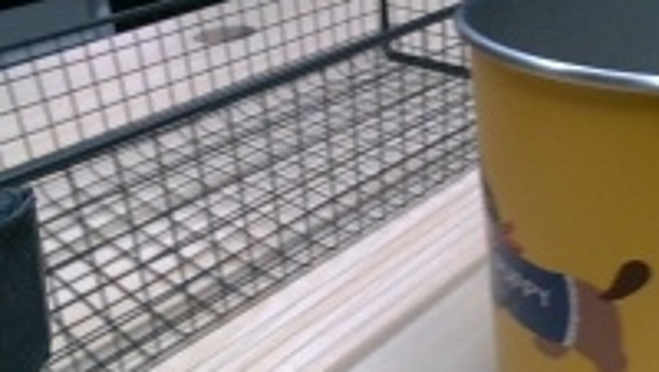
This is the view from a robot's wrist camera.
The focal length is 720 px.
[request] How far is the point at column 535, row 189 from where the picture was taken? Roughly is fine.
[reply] 137mm
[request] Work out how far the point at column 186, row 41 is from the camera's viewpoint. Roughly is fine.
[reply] 556mm
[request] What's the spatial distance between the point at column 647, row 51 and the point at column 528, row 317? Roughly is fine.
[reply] 78mm
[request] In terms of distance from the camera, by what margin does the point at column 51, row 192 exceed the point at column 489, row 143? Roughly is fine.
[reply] 194mm
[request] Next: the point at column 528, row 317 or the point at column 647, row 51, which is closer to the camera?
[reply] the point at column 528, row 317
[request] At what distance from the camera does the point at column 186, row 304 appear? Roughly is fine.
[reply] 257mm
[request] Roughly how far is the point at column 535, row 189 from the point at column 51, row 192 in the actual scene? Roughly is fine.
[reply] 269mm
